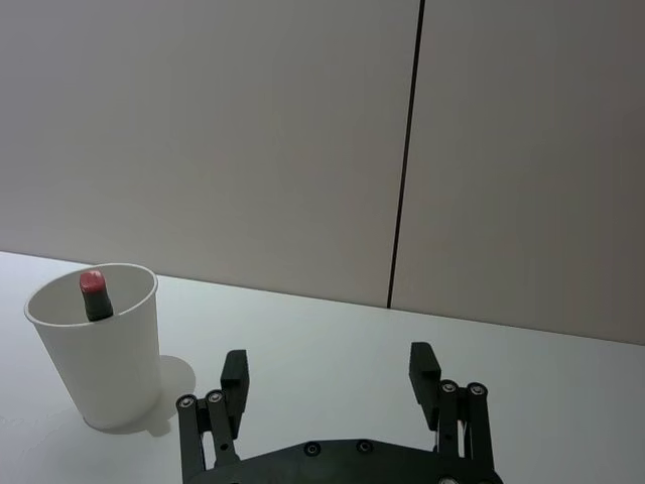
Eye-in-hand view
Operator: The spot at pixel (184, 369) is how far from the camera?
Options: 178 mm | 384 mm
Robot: 384 mm
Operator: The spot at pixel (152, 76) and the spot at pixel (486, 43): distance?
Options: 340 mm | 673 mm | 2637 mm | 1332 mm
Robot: 340 mm
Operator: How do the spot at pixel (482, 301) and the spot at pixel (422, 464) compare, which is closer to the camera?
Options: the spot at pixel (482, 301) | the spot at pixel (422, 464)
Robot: the spot at pixel (422, 464)
